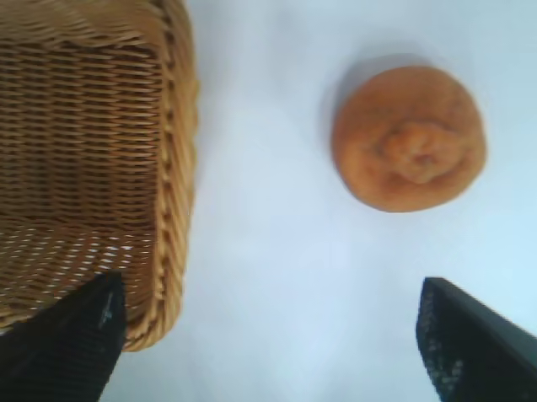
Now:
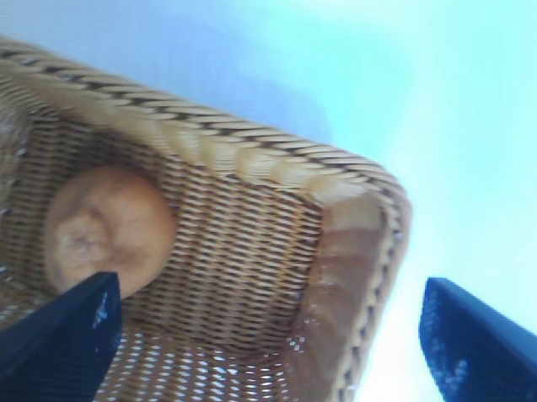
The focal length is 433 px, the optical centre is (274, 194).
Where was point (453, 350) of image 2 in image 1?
on the gripper
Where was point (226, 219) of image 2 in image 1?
[77, 94]
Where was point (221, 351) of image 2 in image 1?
[116, 231]
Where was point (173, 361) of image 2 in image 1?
[61, 247]
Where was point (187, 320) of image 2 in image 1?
[75, 207]
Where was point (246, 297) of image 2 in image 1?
[122, 172]
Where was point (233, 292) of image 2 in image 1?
[109, 171]
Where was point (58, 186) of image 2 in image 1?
out of view
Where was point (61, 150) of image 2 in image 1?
out of view
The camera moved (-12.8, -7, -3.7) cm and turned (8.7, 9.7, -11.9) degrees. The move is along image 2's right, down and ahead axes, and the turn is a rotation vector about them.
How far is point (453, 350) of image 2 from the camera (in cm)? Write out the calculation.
Same point in image 1: it moves with the camera, so can't triangulate
Depth: about 10.6 cm
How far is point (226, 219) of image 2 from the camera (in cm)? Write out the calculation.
Same point in image 1: (77, 94)
Lens distortion: small
Without the rotation = (77, 94) rotated by (-8.7, -9.7, 11.9) degrees = (9, 107)
Parallax in x = 9 - 226 = -217 px
Pixels from centre = 9 - 274 = -265 px
Depth = (focal length * move right - pixels from centre * move ahead) / parallax = (433 * (-12.8) - (-265) * (-3.7)) / (-217) = (-5542.4 - 980.5) / (-217) = -6522.9 / (-217) = 30.1 cm
